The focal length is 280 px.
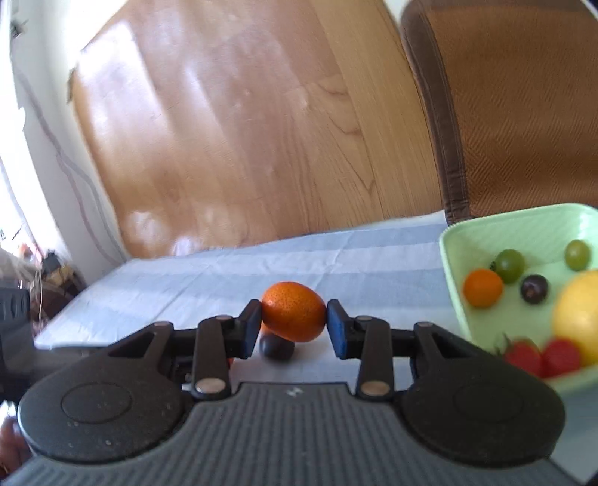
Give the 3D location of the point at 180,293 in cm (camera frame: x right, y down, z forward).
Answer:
(-16.8, 7.9, 39.2)

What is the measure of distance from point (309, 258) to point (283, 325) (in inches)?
9.66

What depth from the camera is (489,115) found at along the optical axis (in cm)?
25.2

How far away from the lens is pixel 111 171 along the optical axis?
593mm

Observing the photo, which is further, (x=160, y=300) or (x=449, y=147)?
(x=160, y=300)

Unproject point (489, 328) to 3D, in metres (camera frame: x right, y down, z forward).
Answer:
(0.146, 0.065, 0.162)

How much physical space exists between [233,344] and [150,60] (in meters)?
0.539

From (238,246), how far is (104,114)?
462 millimetres

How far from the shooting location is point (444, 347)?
7.3 cm

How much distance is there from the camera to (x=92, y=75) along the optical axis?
0.447 meters

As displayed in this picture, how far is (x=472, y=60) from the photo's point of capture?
222mm

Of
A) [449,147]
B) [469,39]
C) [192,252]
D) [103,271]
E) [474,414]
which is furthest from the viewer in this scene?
[103,271]

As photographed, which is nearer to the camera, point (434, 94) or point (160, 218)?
point (434, 94)

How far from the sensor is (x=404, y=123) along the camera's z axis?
320 mm

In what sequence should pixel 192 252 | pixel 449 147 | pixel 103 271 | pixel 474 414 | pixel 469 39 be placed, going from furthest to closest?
pixel 103 271 → pixel 192 252 → pixel 449 147 → pixel 469 39 → pixel 474 414

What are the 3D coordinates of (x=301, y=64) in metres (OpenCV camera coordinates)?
(0.012, -0.240, 0.328)

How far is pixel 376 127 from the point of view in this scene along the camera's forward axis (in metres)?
0.338

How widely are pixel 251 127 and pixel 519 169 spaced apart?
0.393m

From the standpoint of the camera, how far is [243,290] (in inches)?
13.52

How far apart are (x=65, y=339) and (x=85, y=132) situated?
53.8 cm

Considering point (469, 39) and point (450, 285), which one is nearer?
point (450, 285)

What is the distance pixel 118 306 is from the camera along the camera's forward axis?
414mm

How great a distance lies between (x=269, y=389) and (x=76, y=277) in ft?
2.871
